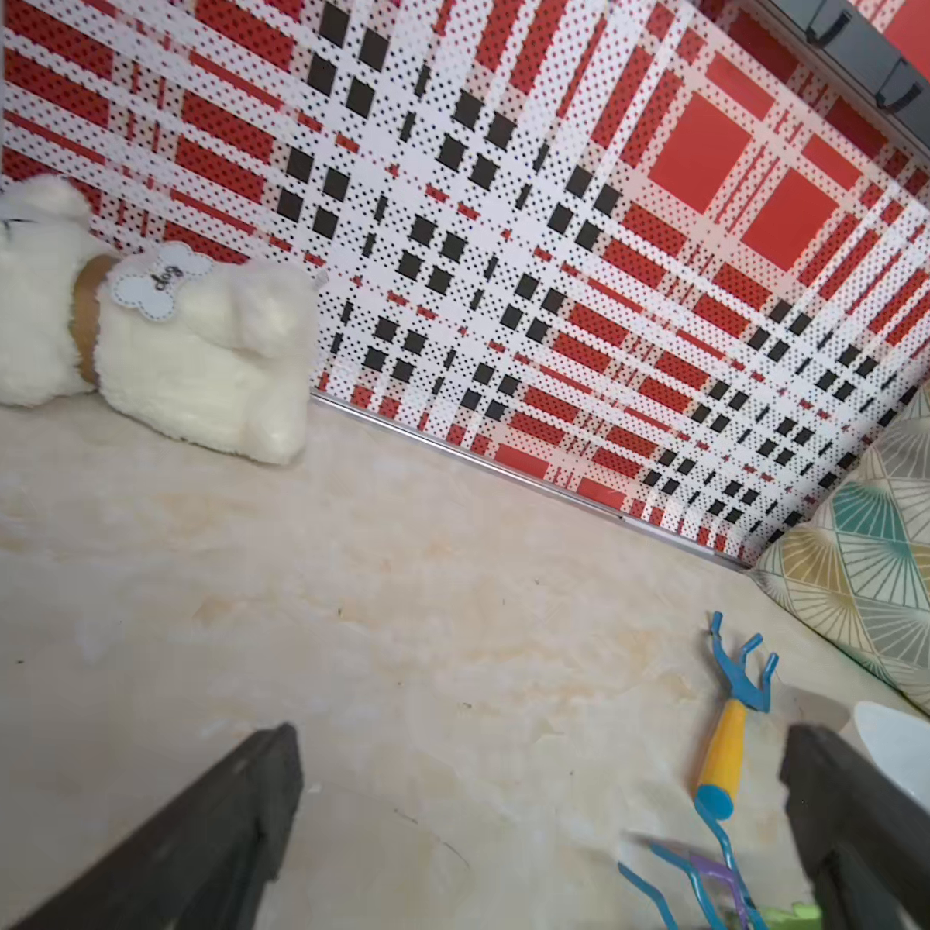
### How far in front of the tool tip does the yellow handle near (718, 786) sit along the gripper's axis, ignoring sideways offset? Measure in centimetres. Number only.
16.0

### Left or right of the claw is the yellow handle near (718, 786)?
right

